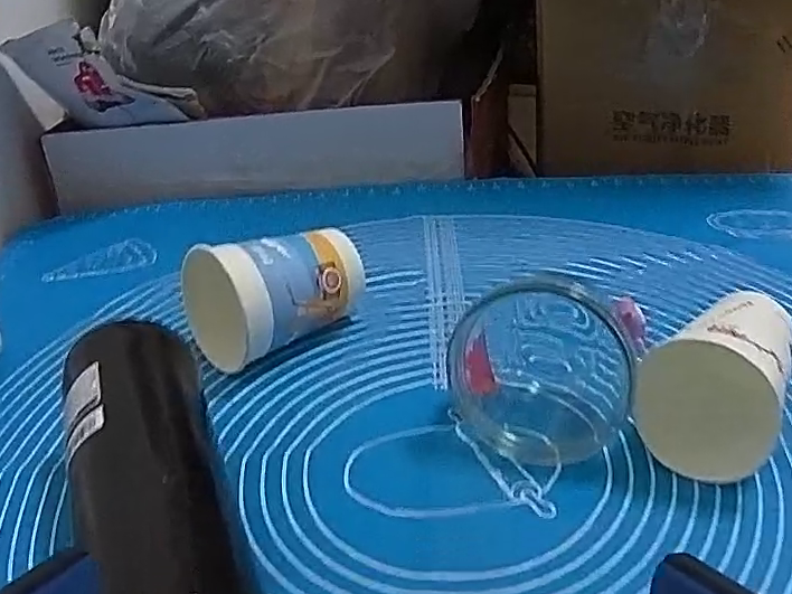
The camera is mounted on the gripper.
After a quarter turn to the left, which edge would the white paper cup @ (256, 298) be closer to, the bottom or top?
Bottom
If the camera pans steadily, which direction, right or left, keeps the white paper cup in view the longest?
Left
